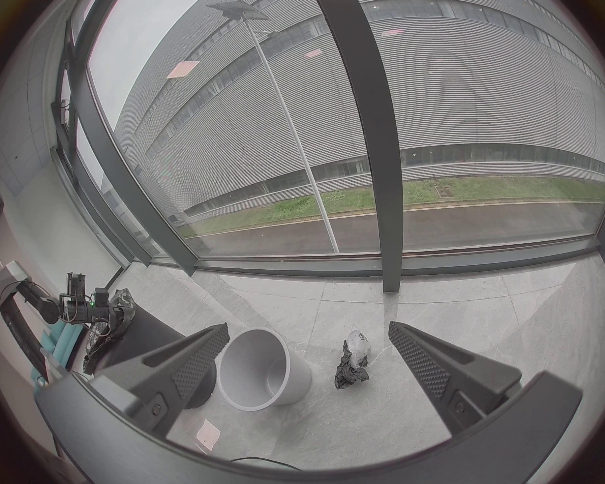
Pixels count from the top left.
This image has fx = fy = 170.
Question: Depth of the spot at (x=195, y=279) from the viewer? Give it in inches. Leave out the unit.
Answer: 47.9

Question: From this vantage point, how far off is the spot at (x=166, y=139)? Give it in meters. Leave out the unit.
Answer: 0.607

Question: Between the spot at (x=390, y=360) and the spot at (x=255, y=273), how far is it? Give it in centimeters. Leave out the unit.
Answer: 82.1

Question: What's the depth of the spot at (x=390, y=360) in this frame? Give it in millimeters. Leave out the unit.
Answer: 447

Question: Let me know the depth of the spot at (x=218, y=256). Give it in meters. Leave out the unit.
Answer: 1.178

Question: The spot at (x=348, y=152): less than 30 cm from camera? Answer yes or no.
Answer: No

